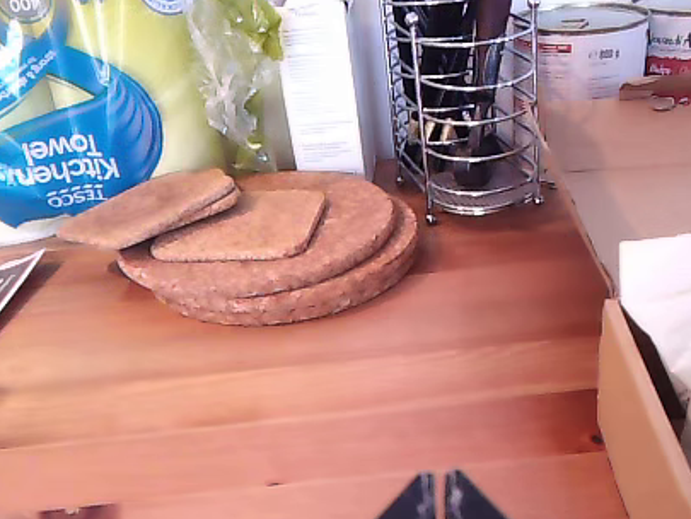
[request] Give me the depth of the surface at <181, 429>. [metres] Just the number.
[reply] 0.354
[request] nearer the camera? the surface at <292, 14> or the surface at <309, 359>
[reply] surface at <309, 359>
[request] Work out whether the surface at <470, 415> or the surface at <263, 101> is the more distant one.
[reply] surface at <263, 101>
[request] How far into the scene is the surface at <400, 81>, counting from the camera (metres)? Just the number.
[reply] 0.595
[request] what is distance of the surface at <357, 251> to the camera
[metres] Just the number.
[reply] 0.449
